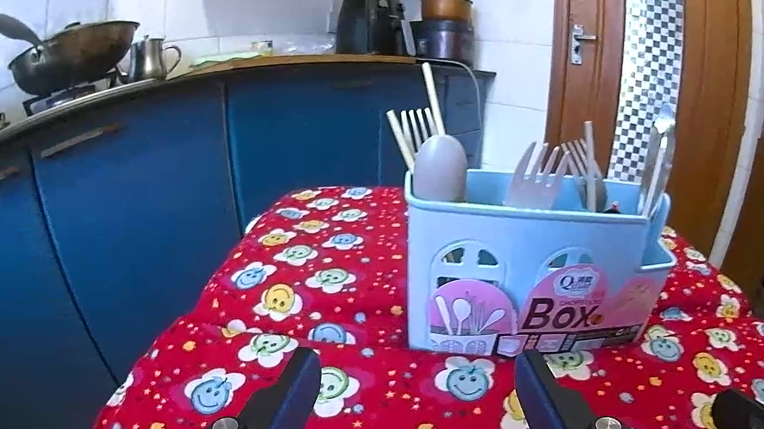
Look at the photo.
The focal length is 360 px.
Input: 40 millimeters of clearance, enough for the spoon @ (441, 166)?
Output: yep
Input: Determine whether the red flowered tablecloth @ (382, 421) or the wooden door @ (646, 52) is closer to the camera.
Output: Of the red flowered tablecloth @ (382, 421) and the wooden door @ (646, 52), the shallower in depth is the red flowered tablecloth.
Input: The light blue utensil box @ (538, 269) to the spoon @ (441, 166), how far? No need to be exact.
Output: In the real scene, the light blue utensil box @ (538, 269) and the spoon @ (441, 166) are separated by 81 millimeters, point to point.
